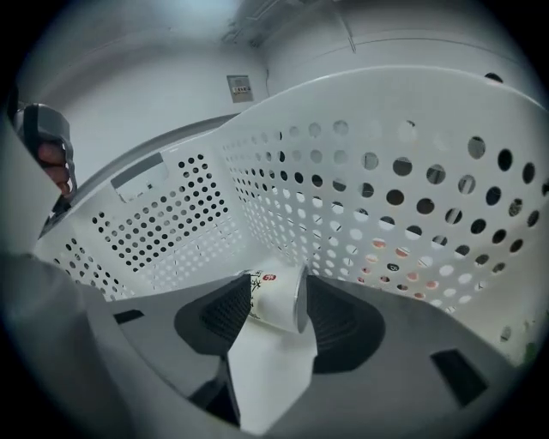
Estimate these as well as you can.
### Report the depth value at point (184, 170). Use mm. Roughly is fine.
155 mm.

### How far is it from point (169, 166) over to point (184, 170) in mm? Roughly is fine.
21 mm.

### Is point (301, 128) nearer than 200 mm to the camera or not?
Yes.

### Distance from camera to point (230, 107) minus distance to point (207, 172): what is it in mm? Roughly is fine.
1743 mm.

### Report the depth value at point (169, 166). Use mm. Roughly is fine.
142 mm.

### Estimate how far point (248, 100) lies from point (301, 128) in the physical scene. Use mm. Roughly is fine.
3054 mm.

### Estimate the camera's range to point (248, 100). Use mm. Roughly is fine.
2062 mm.

